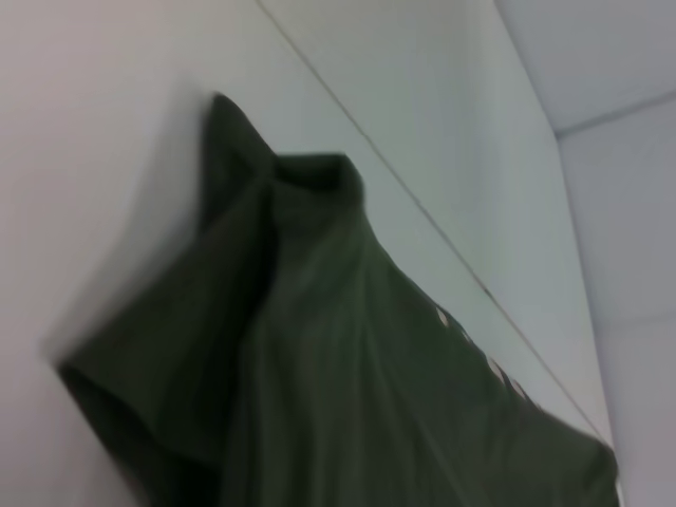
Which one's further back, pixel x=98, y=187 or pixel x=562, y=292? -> Pixel x=562, y=292 is farther.
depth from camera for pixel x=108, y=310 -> Looks like 19.4 cm.
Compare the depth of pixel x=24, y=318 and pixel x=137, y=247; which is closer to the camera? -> The closer one is pixel x=24, y=318.
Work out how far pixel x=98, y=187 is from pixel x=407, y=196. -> It's about 26.6 cm.
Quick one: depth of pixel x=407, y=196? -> 43.7 cm from the camera.
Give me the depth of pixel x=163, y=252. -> About 22.0 cm from the camera.
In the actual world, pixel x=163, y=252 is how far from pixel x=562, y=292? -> Around 69.9 cm.
